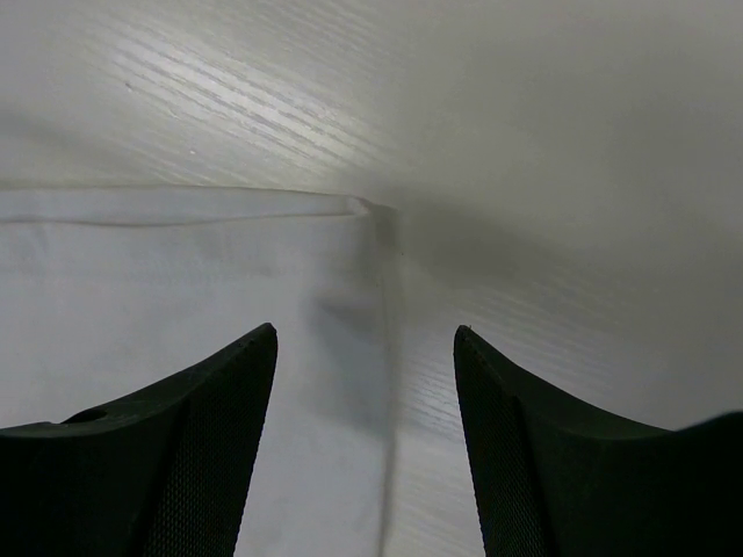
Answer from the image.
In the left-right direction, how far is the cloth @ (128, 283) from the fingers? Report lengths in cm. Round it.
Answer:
Left by 9 centimetres
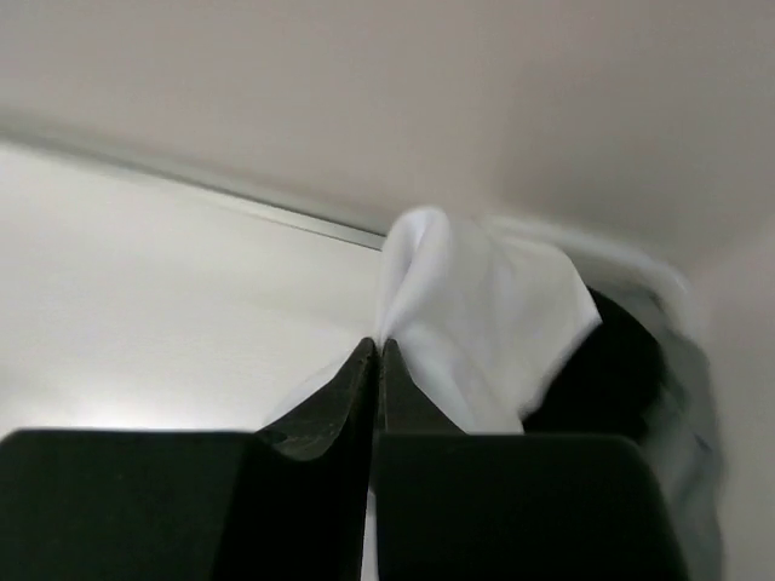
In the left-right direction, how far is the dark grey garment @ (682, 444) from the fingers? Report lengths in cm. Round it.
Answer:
Right by 28 centimetres
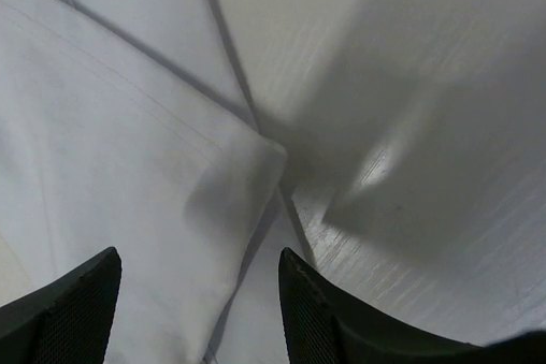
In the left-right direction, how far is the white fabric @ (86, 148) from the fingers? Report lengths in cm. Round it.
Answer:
Left by 6 centimetres
